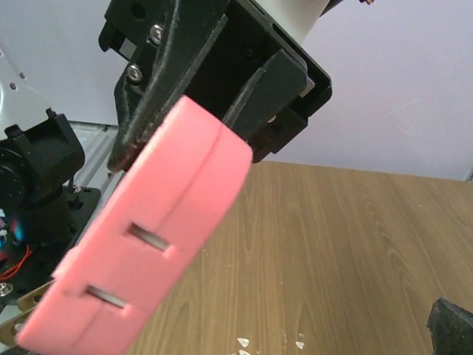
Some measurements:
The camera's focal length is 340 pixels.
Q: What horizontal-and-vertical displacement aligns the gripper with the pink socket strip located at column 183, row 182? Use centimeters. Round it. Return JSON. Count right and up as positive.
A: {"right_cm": -1, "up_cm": 5}
